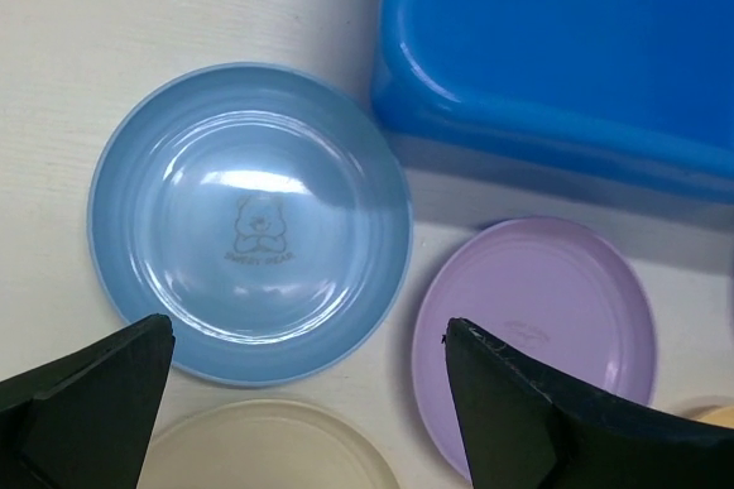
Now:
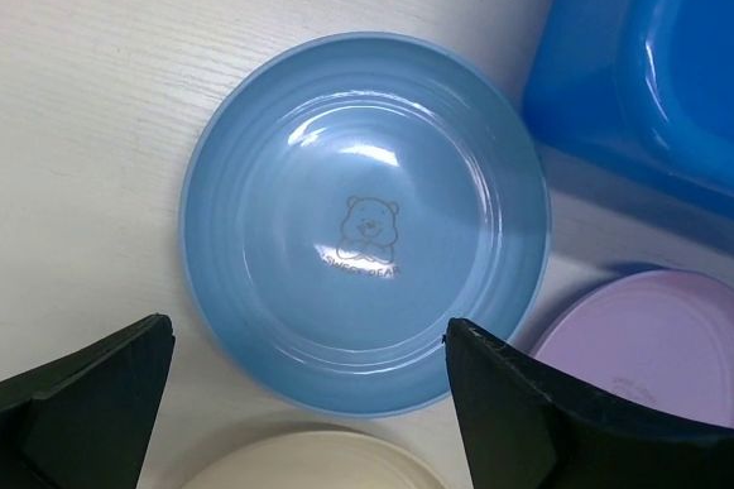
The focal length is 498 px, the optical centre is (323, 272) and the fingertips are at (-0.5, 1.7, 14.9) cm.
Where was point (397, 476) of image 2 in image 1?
[325, 438]
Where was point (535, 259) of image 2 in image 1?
[403, 228]
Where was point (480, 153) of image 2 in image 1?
[343, 147]
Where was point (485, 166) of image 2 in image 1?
[349, 157]
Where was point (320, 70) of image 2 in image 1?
[191, 101]
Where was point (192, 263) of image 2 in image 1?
[106, 270]
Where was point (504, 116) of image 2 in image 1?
[353, 115]
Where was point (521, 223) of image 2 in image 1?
[388, 200]
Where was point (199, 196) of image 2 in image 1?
[104, 215]
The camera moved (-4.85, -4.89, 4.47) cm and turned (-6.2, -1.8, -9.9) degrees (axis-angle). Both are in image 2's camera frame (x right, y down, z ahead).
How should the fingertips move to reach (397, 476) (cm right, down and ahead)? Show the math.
Match in image 1: (325, 438)
Lens distortion: small
Without the rotation = (325, 438) rotated by (6.2, 1.8, 9.9) degrees = (317, 379)
Shift in y = 379 - 476 = -97 px
Pixels from centre = 379 - 272 = 107 px
Depth = (focal length · move down - pixels from centre · move ahead) / shift = (498 · (-4.89) - 107 · 4.47) / (-97) = (-2435.22 - 478.29) / (-97) = -2913.51 / (-97) = 30.0 cm
Right of the camera = (x - centre x) · depth / focal length = (397 - 323) · 30.0 / 498 = 4.5 cm
Down from the camera = (y - centre y) · depth / focal length = (476 - 272) · 30.0 / 498 = 12.3 cm
From the fingertips = (right, down, depth) - fingertips = (4.5, 12.3, 30.0) - (-0.5, 1.7, 14.9) = (5.0, 10.6, 15.1) cm
Between the fingers? no
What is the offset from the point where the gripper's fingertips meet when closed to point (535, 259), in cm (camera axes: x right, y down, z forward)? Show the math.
Match in image 1: (403, 228)
Lens distortion: small
Without the rotation = (403, 228) rotated by (6.2, 1.8, 9.9) degrees = (432, 189)
Shift in x = 432 - 535 = -103 px
Pixels from centre = 432 - 323 = 109 px
Depth = (focal length · move right - pixels from centre · move ahead) / shift = (498 · (-4.85) - 109 · 4.47) / (-103) = (-2415.3 - 487.23) / (-103) = -2902.53 / (-103) = 28.2 cm
Right of the camera = (x - centre x) · depth / focal length = (535 - 323) · 28.2 / 498 = 12.0 cm
Down from the camera = (y - centre y) · depth / focal length = (259 - 272) · 28.2 / 498 = -0.7 cm
From the fingertips = (right, down, depth) - fingertips = (12.0, -0.7, 28.2) - (-0.5, 1.7, 14.9) = (12.5, -2.4, 13.3) cm
Between the fingers? no
